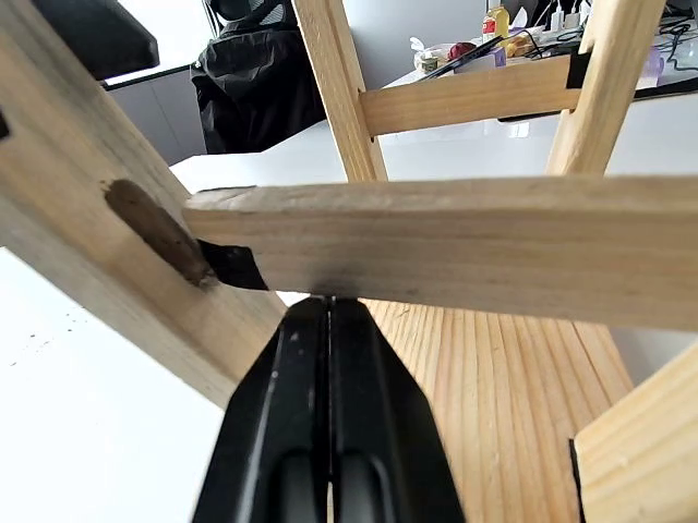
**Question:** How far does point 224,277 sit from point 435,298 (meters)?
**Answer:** 0.063 m.

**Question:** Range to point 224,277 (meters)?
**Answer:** 0.102 m.

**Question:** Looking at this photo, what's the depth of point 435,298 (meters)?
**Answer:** 0.084 m.

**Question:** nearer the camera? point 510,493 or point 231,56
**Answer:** Point 510,493.

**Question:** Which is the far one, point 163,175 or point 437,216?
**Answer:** Point 163,175.

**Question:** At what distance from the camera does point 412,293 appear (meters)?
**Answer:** 0.085 m.

